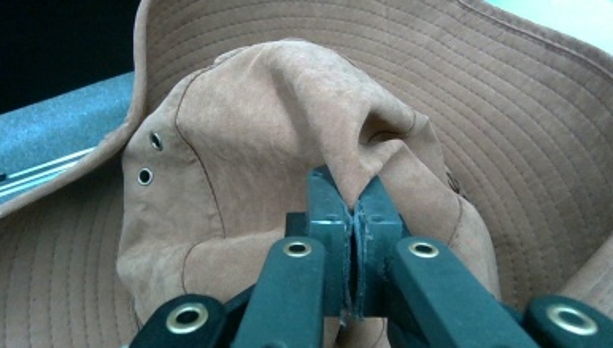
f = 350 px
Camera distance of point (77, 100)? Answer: around 1.44 metres
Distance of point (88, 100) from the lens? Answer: around 1.44 metres
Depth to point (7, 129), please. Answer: around 1.35 metres
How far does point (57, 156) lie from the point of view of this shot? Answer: around 1.28 metres
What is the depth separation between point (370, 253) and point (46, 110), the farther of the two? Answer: around 1.33 metres
